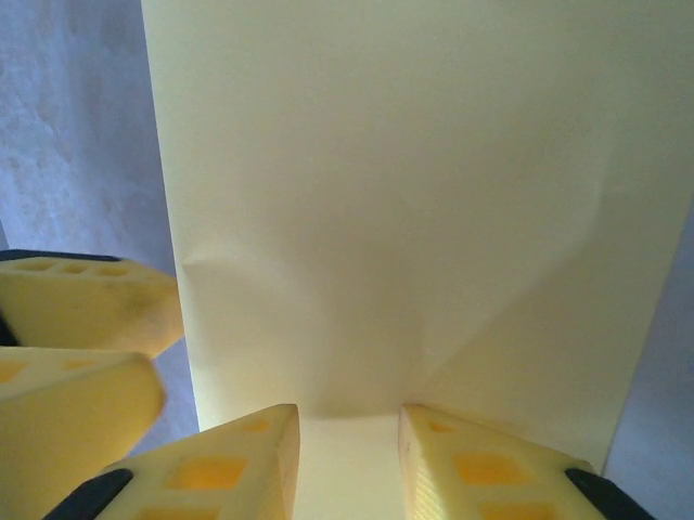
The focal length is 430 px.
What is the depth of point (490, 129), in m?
0.069
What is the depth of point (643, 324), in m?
0.065
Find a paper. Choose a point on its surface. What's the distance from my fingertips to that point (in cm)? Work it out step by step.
Where the fingertips would meet: pixel (350, 425), depth ≈ 9.3 cm
Paper: pixel (427, 195), depth ≈ 7.8 cm
Forward = object depth - fingertip depth = 7.8 - 9.3 = -1.5 cm
Right of the fingertips ≈ 1.4 cm
Down from the fingertips ≈ -4.8 cm
Straight-line distance = √(forward² + right² + down²) = √((-1.5)² + 1.4² + (-4.8)²) = 5.2 cm
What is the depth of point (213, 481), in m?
0.065
